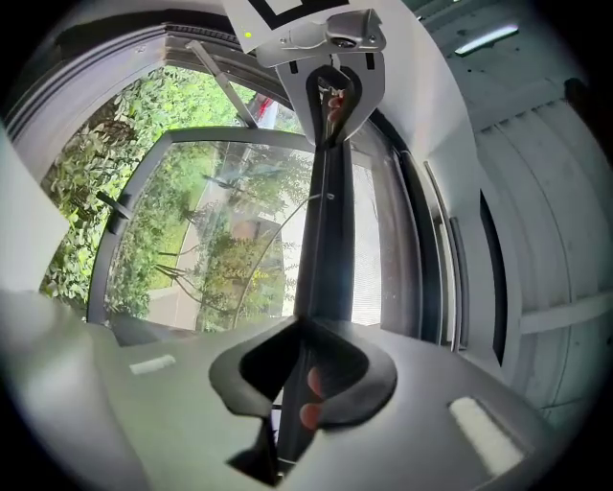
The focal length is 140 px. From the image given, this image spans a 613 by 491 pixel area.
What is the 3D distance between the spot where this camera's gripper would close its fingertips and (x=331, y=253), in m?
0.056

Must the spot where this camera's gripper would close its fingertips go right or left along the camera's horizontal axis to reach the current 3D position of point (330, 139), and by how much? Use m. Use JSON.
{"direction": "right", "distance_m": 0.037}

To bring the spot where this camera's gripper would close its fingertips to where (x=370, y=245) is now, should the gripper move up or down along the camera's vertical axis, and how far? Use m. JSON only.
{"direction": "up", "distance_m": 0.054}

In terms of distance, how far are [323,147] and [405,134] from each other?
0.417 m

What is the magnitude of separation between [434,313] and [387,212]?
0.899 ft

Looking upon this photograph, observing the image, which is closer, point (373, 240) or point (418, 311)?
point (418, 311)

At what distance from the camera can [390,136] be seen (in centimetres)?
34.2

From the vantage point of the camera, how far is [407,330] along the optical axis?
9.51 inches

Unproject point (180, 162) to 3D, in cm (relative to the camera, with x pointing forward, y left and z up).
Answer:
(34.0, 39.8, 26.4)

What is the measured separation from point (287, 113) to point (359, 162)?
0.892 ft

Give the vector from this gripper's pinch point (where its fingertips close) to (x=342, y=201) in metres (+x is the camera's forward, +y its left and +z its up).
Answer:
(0.024, -0.042, 0.094)

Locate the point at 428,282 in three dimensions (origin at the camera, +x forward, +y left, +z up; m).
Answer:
(0.256, -0.270, -0.081)

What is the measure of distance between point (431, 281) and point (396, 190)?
10.12 inches

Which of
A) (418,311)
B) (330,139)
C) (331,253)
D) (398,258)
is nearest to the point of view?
(331,253)

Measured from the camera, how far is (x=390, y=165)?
1.267 feet

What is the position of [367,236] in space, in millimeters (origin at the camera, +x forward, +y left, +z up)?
(360, -162, 23)

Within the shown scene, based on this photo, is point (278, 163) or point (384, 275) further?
point (278, 163)

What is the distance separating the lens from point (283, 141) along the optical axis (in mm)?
393

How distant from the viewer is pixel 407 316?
9.90 inches

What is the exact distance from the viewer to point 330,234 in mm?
123

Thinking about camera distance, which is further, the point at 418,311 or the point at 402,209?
the point at 402,209

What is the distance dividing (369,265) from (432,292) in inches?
6.22

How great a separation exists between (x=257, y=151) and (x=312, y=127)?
345 millimetres

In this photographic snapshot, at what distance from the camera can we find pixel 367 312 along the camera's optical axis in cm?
30.1

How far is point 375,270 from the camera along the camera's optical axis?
1.101 ft

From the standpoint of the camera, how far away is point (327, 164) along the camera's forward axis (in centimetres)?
14.0

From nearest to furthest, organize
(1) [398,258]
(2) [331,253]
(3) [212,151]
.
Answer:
(2) [331,253] → (1) [398,258] → (3) [212,151]
